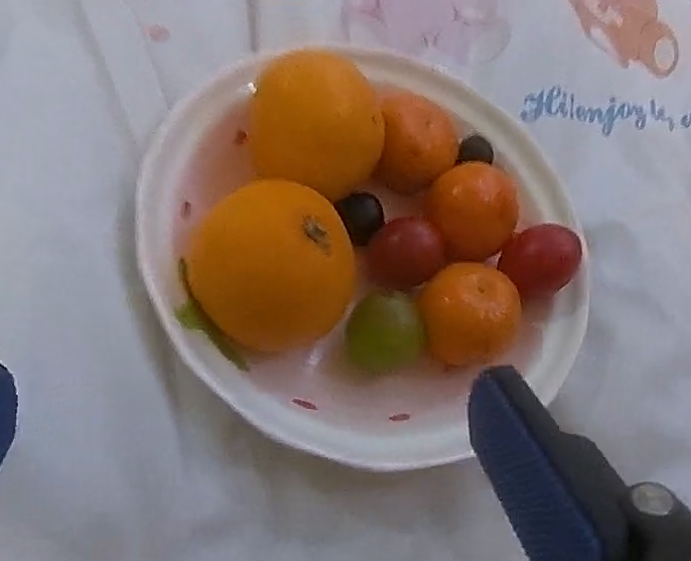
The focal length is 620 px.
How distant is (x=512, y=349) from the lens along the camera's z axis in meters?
0.261

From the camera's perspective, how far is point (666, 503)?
7.5 cm

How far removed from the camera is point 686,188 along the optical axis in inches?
13.08

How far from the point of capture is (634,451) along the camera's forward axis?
25.7 centimetres

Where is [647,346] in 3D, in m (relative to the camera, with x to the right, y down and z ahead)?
(0.149, 0.036, 0.280)

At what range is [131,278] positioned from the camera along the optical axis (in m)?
0.220

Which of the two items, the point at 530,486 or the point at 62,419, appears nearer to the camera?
the point at 530,486

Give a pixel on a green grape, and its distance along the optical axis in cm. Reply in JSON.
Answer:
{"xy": [384, 327], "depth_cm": 23.3}

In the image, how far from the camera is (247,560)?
0.660ft

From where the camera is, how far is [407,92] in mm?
291

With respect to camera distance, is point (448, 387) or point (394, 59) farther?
point (394, 59)

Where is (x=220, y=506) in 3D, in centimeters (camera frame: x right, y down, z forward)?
(-4.1, 8.0, 20.6)

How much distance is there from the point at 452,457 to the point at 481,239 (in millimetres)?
94

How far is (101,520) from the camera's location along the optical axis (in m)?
0.187

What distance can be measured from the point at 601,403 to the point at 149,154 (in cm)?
22.4

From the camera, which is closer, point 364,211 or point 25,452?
point 25,452

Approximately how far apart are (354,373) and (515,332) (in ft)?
0.221

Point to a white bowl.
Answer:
[457, 445]

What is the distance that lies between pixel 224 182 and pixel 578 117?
0.671ft
